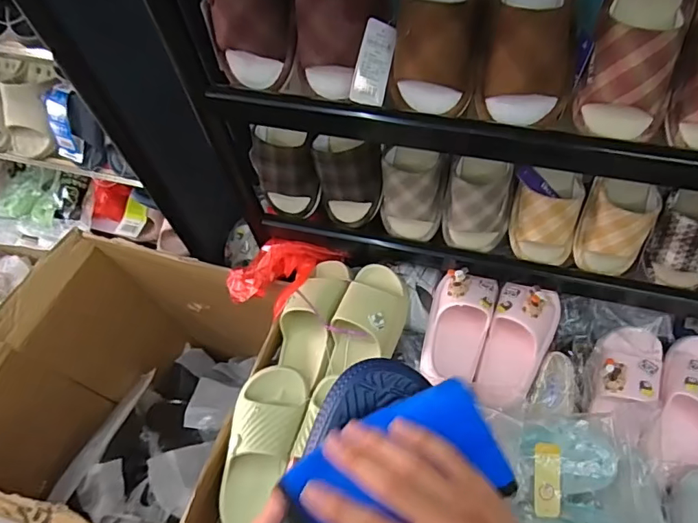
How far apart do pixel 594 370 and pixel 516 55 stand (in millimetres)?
507

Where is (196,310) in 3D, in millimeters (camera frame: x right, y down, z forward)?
(-351, 114, 1173)

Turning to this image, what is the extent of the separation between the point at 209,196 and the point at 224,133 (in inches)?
15.32

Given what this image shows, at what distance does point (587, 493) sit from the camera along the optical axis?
617 millimetres

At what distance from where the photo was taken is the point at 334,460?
33.3 cm

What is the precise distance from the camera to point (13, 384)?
966mm

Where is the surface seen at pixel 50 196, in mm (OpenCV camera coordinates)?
(-707, -155, 1233)

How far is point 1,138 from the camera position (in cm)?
98.7

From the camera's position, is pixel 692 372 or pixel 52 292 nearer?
pixel 692 372

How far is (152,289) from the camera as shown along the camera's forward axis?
1137 millimetres

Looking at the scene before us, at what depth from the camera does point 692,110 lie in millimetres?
484

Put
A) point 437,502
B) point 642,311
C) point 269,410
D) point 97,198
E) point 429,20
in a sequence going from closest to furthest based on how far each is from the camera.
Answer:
1. point 437,502
2. point 429,20
3. point 269,410
4. point 642,311
5. point 97,198

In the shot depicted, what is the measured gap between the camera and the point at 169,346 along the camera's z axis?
1.364 metres

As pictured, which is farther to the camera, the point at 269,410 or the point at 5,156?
the point at 5,156

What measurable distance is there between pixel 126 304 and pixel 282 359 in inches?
22.21

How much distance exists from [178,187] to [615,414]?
850mm

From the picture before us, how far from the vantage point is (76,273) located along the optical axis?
104.2 cm

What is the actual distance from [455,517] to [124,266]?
38.32 inches

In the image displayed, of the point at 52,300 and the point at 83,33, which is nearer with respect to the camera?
the point at 83,33

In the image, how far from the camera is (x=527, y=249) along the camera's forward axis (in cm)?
74.7

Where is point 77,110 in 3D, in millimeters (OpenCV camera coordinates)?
(-470, -263, 896)

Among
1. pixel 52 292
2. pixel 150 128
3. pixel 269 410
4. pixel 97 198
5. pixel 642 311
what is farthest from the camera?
pixel 97 198

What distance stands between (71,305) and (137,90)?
1.585 feet
